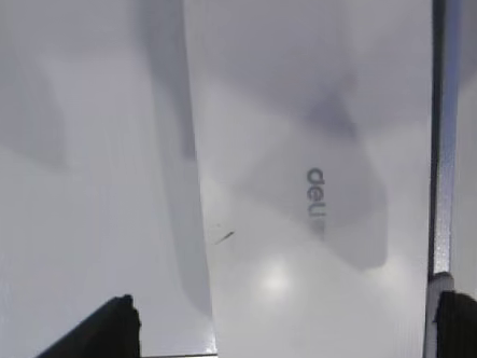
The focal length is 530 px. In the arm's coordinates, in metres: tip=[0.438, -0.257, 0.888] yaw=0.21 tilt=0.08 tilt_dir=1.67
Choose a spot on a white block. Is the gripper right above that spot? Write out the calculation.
White block: pixel (310, 171)
Going straight down, the gripper lands at: (282, 267)
Gap right in the image ≈ 0.007 m
Gap up in the image ≈ 0.028 m
Image right, in the arm's axes = (cos(yaw), sin(yaw)) = (cos(0.21), sin(0.21)) = (0.978, 0.208)
Image up, in the arm's axes = (-sin(yaw), cos(yaw)) = (-0.208, 0.978)
Move = gap right × image right + gap up × image up = 0.007 × (0.978, 0.208) + 0.028 × (-0.208, 0.978) = (0.001, 0.029) m
Target = tip + move = (0.438, -0.257) + (0.001, 0.029) = (0.439, -0.228) m
Length of the move = √(0.001² + 0.029²) = 0.029 m
Lined up (within 0.02 m)? 0.029 ≥ 0.02, so no
